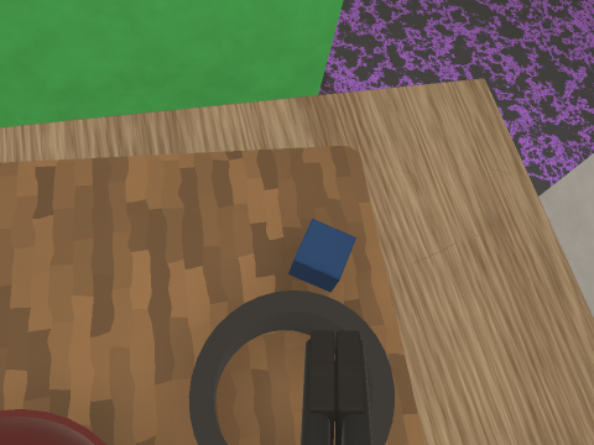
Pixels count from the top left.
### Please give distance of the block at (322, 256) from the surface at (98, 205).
That's roughly 14.0 centimetres.

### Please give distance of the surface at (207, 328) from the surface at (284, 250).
That's roughly 6.6 centimetres.

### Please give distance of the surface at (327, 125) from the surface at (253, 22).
That's roughly 41.4 centimetres.

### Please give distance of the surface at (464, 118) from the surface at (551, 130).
That's roughly 139.1 centimetres.

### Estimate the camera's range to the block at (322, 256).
Depth: 28.5 centimetres.

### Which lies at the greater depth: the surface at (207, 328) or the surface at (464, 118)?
The surface at (464, 118) is the more distant one.

